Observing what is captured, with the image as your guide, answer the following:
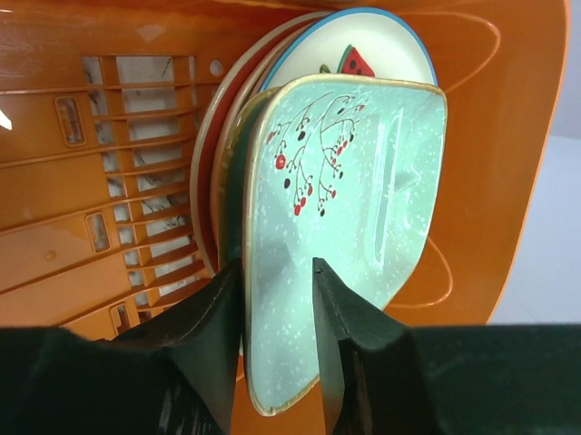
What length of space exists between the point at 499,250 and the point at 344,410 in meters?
0.297

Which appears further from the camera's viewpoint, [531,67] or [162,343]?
[531,67]

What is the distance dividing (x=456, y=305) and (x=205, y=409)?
301mm

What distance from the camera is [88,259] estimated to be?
208 mm

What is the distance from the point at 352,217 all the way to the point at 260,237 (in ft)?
0.289

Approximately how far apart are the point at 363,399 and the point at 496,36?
28.2cm

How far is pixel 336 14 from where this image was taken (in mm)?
182

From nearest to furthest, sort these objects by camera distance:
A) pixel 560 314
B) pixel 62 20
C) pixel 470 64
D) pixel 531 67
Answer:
pixel 62 20 < pixel 531 67 < pixel 470 64 < pixel 560 314

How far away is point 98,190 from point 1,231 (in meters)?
0.049

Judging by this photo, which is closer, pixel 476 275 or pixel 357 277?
pixel 357 277

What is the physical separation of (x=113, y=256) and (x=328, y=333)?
17.2 cm

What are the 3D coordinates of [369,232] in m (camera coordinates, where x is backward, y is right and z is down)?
(-0.238, 0.051, 0.009)

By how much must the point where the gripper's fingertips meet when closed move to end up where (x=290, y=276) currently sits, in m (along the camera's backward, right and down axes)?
(-0.018, 0.005, 0.007)

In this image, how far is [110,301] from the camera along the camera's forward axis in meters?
0.224

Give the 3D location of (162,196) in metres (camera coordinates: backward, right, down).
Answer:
(-0.230, -0.084, -0.015)

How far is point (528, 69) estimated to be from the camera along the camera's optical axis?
0.253 m

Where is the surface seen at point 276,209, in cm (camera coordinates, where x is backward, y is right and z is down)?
(-15.0, -0.7, -0.4)

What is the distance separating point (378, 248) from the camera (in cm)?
25.0

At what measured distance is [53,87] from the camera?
0.569ft

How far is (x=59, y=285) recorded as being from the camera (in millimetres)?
200

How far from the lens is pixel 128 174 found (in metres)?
0.211

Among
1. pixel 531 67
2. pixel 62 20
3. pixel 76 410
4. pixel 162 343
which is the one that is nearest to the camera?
pixel 76 410

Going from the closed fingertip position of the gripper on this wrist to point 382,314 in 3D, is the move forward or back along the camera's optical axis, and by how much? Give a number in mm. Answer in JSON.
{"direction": "back", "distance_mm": 62}

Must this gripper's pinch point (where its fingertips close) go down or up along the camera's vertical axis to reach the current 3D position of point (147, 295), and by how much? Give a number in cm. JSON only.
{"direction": "down", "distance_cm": 3.2}

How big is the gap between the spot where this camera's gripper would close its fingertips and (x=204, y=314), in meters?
0.062

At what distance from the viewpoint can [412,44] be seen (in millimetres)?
225

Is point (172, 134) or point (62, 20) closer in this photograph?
point (62, 20)
